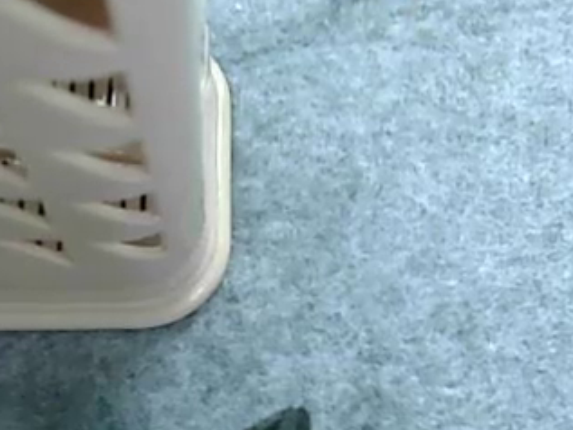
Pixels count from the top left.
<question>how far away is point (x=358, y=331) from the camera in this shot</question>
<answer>Close to 6.8 inches.</answer>
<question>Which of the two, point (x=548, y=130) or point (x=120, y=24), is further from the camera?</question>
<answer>Point (x=548, y=130), it's more distant.</answer>
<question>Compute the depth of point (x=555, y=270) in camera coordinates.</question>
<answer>I'd estimate 7.2 inches.</answer>
